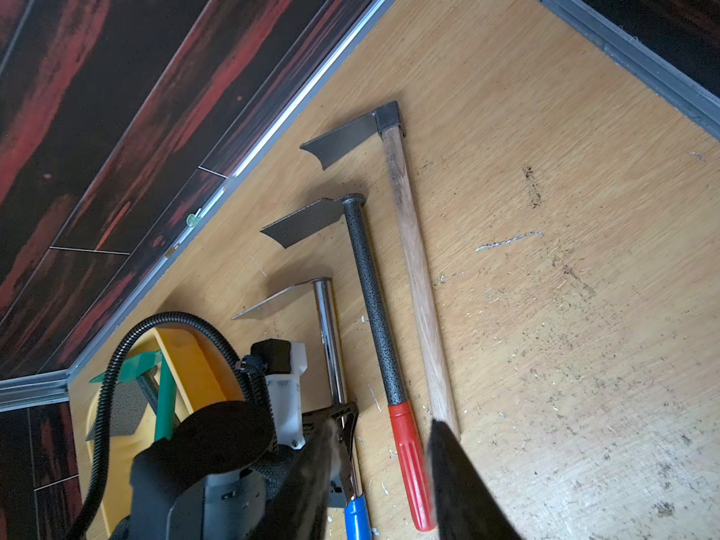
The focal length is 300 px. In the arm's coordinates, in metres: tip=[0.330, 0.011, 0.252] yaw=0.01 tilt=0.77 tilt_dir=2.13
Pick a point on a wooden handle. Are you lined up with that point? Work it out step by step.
Wooden handle: pixel (443, 409)
Where the gripper would land if lowered straight down: (484, 361)
Error right in the image ≈ -0.039 m
Error up in the image ≈ -0.046 m
Image right, in the arm's axes = (cos(yaw), sin(yaw)) = (cos(0.01), sin(0.01)) = (1.000, 0.010)
Image up, in the arm's axes = (-sin(yaw), cos(yaw)) = (-0.010, 1.000)
Move = error right * image right + error up * image up = -0.039 * (1.000, 0.010) + (-0.046) * (-0.010, 1.000) = (-0.039, -0.046) m
New position = tip + move = (0.330, 0.011) + (-0.039, -0.046) = (0.291, -0.035) m
Distance to move = sqrt((-0.039)^2 + (-0.046)^2) = 0.060 m
Lined up (within 0.02 m)? 0.060 >= 0.02, so no
